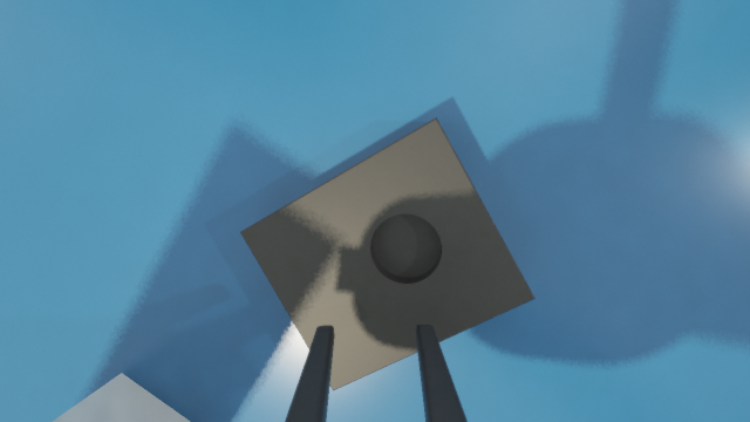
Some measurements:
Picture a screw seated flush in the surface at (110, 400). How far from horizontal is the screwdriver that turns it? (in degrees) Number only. 0
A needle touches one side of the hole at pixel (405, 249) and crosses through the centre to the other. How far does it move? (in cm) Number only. 2
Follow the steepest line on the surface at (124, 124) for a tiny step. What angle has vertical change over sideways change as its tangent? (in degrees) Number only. 0
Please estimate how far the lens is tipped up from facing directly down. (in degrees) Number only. 11
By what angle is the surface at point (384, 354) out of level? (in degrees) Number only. 0
